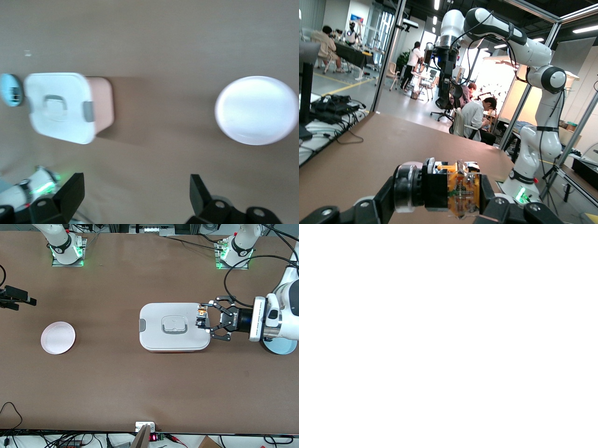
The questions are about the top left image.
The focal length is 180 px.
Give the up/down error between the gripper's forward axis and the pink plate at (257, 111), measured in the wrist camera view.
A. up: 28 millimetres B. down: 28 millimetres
A. up: 28 millimetres
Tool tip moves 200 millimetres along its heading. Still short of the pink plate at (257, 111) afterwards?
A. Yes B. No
A. Yes
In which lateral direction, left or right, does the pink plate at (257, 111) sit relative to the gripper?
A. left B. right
B. right
